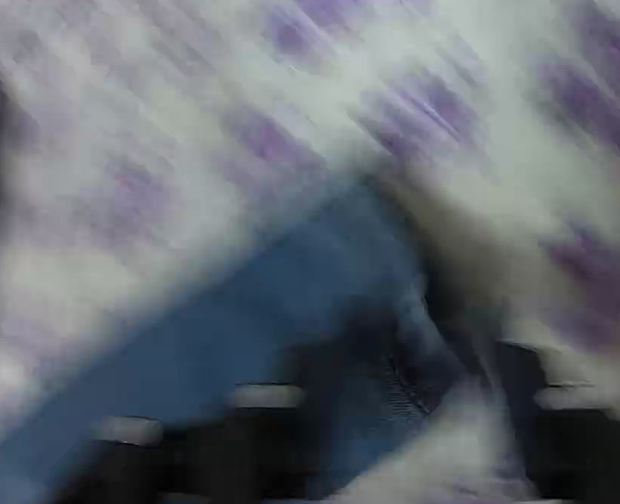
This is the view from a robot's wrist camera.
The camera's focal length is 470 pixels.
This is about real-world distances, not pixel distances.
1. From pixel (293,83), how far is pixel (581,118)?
That's roughly 138 mm.
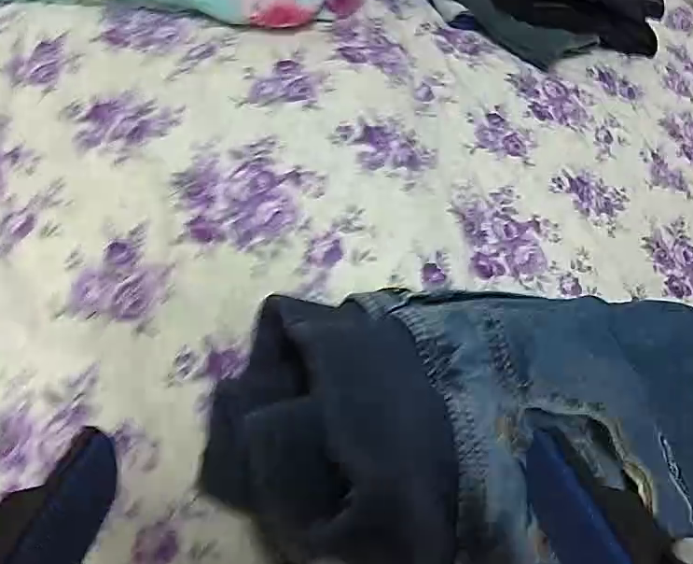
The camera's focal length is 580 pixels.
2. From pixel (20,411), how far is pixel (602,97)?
That's roughly 476 mm.
